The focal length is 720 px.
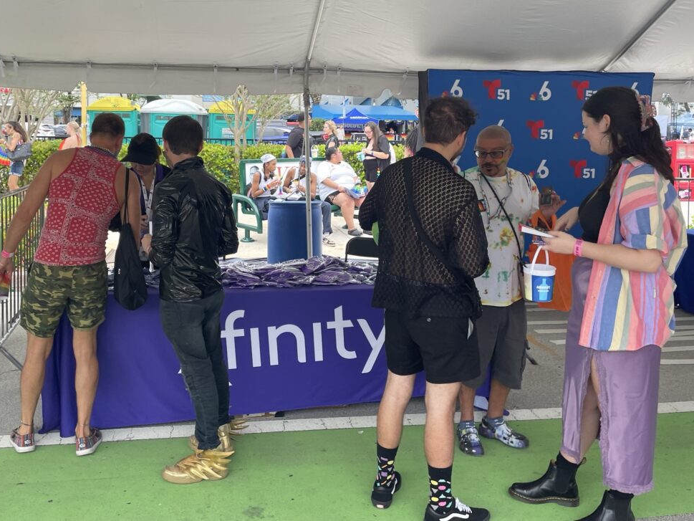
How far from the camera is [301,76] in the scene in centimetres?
601

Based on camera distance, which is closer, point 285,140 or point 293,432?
point 293,432

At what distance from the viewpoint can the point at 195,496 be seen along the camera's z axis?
3263 millimetres

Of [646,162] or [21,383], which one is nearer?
[646,162]

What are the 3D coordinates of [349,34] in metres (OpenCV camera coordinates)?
(0.02, -1.67, 5.32)

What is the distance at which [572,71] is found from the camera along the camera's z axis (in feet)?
20.8

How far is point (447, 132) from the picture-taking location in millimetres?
2821

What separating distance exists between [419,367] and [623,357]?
0.80 metres

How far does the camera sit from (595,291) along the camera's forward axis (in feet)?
9.29

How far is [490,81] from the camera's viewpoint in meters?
6.11

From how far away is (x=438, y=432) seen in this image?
2.92 meters

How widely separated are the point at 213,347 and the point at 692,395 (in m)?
3.19

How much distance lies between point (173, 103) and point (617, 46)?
771 inches

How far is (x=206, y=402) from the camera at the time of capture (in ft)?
11.1

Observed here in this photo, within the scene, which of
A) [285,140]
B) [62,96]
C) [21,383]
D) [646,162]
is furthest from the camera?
[285,140]

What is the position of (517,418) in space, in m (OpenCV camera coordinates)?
(1.01, 0.94, 4.29)

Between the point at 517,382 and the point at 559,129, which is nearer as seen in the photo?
the point at 517,382

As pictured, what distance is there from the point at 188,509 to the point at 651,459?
195 cm

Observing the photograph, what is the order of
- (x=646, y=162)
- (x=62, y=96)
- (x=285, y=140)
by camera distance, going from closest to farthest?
1. (x=646, y=162)
2. (x=62, y=96)
3. (x=285, y=140)

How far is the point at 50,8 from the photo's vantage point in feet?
15.0

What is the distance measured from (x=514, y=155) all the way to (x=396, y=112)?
19307mm

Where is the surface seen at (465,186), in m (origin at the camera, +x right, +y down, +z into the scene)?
(0.46, -0.28, 2.78)

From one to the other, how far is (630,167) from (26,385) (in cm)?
298
